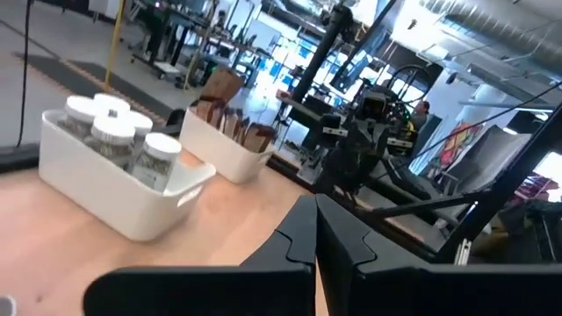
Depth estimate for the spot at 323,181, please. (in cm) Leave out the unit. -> 77.7
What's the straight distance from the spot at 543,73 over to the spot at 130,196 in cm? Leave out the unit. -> 496.4
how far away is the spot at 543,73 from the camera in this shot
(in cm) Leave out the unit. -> 361.9
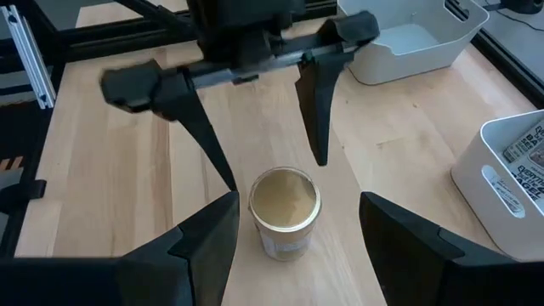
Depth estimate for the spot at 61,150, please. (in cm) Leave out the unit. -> 39.4
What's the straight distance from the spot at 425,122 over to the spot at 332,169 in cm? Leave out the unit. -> 16.0
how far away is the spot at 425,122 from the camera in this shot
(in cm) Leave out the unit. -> 39.6
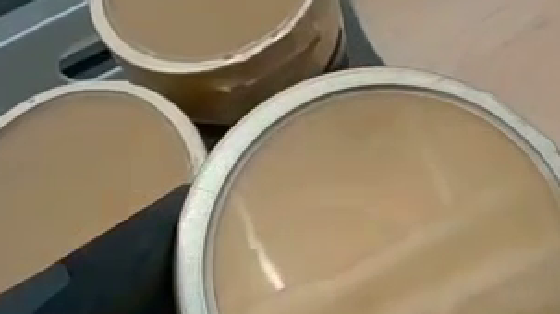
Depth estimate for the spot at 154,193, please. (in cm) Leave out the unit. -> 11.4
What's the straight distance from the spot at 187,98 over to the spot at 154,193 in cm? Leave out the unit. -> 2.4
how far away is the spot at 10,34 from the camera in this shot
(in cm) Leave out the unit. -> 151.1
